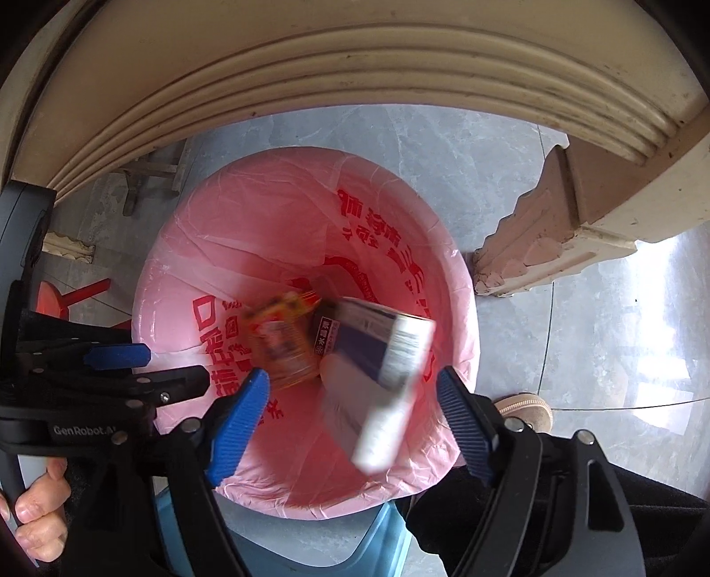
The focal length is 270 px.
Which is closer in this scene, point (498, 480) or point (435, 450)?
point (498, 480)

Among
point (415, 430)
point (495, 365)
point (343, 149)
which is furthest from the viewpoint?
point (343, 149)

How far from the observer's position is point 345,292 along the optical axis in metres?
0.397

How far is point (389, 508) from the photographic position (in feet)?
1.138

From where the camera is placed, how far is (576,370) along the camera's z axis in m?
0.339

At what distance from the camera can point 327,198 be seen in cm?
19.6

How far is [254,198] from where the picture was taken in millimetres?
204

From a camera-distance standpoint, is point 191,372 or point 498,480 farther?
point 191,372

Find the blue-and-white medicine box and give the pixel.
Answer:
(382, 382)

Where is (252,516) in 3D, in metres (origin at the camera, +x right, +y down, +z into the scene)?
(-0.211, 0.463, 0.416)

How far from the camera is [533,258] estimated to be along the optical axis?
0.189 metres

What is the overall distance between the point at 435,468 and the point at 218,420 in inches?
4.56

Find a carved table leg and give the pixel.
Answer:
(542, 231)

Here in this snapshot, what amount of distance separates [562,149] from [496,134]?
0.393m

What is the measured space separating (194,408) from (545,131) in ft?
2.431

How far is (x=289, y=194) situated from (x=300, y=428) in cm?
22.4

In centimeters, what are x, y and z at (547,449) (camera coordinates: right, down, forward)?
(6.5, 5.0, 6.3)

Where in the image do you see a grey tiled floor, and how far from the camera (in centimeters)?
(577, 320), 34.7 centimeters

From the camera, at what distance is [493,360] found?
1.227 ft

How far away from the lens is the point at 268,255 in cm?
28.7
